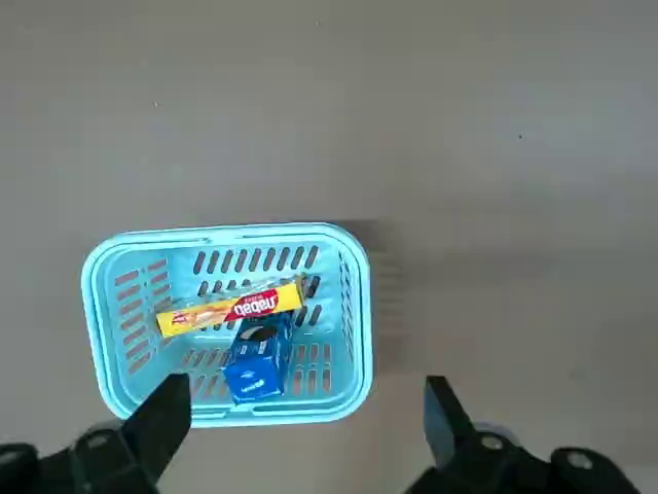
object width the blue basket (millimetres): 320
